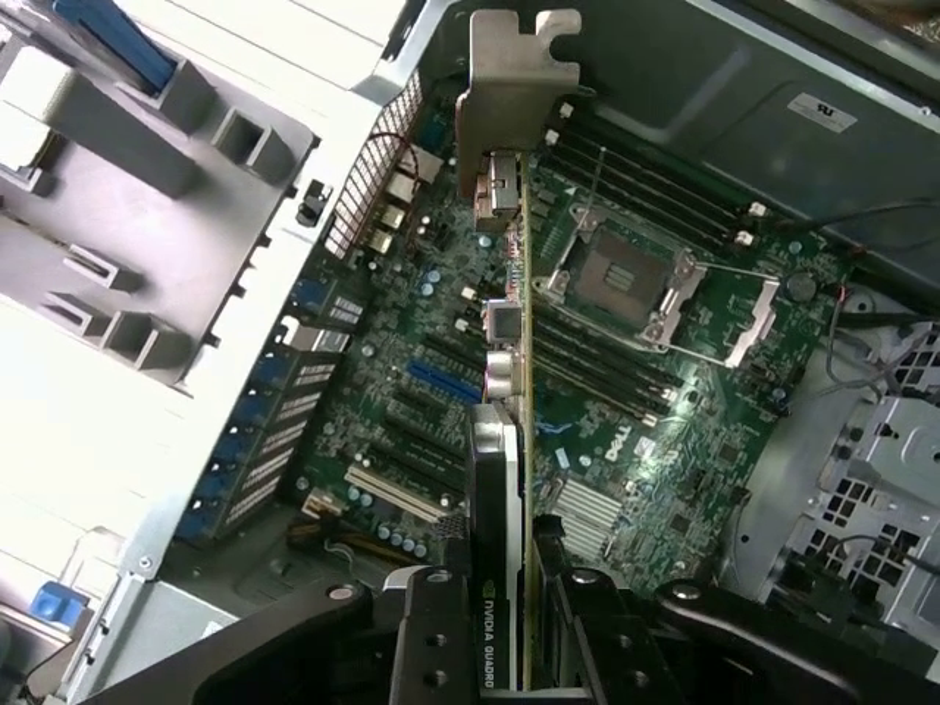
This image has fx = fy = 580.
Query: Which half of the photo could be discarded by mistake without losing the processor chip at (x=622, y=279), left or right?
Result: left
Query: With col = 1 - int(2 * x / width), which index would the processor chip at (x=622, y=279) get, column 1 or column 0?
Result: column 0
